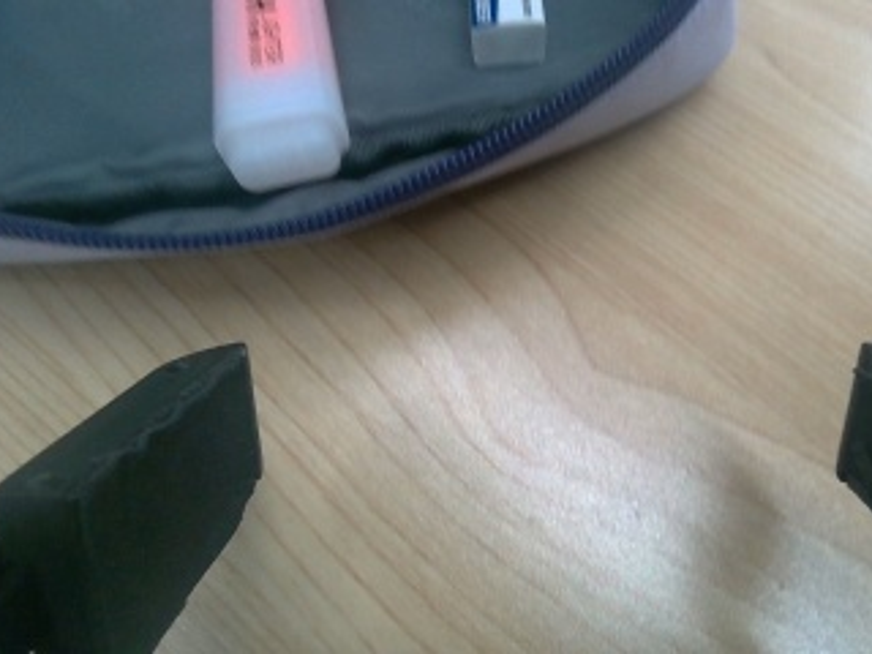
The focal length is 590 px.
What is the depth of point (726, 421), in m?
0.118
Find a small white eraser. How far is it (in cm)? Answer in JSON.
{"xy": [510, 31], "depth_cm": 14.3}
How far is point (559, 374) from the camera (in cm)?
12.2
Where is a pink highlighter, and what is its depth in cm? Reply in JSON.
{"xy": [282, 121], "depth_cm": 11.4}
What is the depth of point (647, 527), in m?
0.109
